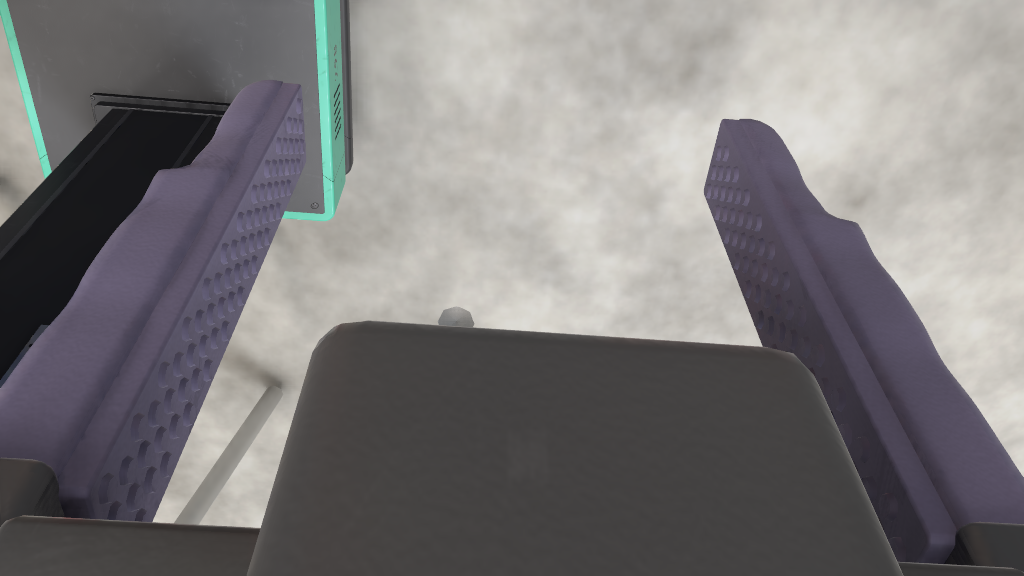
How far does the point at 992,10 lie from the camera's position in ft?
4.099

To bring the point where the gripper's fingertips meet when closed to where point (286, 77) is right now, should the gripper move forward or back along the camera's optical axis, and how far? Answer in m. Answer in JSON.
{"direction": "forward", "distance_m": 0.891}

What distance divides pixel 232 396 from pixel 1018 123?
1.524 metres

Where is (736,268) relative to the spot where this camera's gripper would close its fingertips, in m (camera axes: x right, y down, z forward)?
(0.040, 0.026, -0.019)

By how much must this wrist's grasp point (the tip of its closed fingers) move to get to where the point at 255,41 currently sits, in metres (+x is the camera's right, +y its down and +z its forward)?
(-0.317, -0.275, 0.864)

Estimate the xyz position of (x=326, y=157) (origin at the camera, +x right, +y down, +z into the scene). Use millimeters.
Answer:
(-250, -176, 1124)

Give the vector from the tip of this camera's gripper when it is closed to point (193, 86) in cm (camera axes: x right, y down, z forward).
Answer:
(-40.7, -22.8, 89.8)

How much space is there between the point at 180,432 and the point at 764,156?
106 mm

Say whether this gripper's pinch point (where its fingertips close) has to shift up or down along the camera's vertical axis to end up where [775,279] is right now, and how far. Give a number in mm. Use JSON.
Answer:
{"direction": "down", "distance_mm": 28}

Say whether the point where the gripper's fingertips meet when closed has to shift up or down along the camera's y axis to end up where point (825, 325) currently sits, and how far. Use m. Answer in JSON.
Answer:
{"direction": "down", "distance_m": 0.035}

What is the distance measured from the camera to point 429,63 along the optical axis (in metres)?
1.297

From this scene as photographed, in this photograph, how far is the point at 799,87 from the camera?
132.0 cm

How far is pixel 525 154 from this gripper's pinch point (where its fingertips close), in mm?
1238

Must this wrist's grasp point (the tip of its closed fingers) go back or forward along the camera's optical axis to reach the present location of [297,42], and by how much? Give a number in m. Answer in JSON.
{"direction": "forward", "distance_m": 0.865}

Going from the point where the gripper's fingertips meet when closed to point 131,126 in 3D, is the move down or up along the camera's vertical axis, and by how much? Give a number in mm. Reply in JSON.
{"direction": "up", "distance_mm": 169}

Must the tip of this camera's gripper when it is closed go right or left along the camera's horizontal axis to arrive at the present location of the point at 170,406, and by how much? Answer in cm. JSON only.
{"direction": "left", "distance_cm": 3.9}

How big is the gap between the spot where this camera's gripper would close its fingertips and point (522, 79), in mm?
1185

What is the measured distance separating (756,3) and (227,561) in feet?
4.332

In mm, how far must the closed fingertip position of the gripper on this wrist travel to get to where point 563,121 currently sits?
1215

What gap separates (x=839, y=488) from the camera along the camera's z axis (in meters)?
0.043
